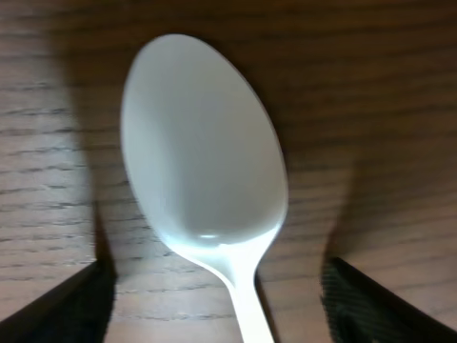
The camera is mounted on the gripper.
[request] How much must you move, and which ways, to put your fingers on the white spoon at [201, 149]? Reply in plain English.
[reply] 0.1 inches to the left, 1.8 inches up and 0.3 inches back, gripper frame.
